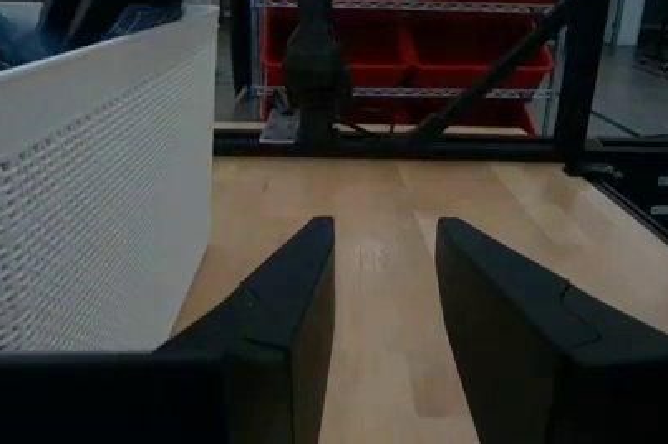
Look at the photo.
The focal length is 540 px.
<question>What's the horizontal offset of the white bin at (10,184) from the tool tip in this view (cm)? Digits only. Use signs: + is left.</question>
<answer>11.0</answer>
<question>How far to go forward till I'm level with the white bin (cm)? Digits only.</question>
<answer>4.9</answer>
